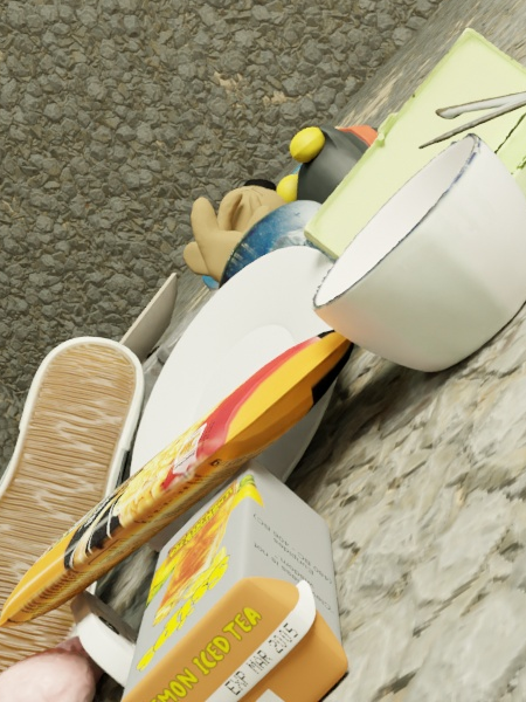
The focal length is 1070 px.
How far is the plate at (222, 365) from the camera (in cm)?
67.1
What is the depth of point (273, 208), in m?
1.147
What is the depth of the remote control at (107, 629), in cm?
54.0
